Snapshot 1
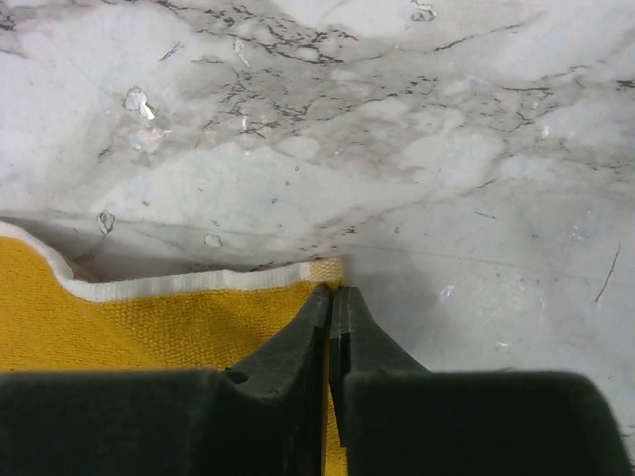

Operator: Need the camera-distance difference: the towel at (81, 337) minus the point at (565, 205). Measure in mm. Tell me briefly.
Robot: Approximately 47 mm.
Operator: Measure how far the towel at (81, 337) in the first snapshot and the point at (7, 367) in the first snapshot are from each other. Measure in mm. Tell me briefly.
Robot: roughly 41 mm
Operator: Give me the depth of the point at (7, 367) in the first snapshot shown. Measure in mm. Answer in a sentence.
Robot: It's 189 mm away.
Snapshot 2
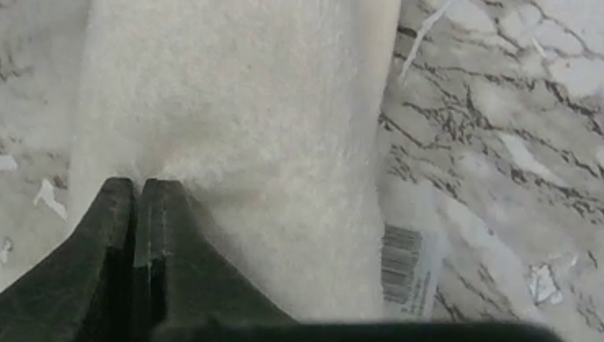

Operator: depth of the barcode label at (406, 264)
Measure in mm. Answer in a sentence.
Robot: The camera is 225 mm from the barcode label at (406, 264).
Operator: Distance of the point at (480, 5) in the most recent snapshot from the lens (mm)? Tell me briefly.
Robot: Roughly 226 mm.
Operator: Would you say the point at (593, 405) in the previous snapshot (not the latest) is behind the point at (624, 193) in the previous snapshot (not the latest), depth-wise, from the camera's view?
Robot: Nope.
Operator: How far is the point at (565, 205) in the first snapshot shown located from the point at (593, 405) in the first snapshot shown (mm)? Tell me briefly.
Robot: Just about 118 mm.
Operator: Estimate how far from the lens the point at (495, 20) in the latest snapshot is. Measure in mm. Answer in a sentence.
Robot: It's about 225 mm away.
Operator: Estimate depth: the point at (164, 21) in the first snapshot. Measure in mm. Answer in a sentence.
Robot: I'd estimate 142 mm.
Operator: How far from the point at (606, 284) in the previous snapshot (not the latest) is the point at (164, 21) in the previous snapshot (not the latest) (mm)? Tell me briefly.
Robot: Just about 168 mm.
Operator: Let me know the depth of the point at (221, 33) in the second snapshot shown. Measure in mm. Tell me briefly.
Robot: Roughly 157 mm.
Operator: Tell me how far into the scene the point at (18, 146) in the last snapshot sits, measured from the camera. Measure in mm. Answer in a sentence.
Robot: It's roughly 240 mm from the lens.
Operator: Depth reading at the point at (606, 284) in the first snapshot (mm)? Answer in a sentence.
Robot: I'd estimate 133 mm.
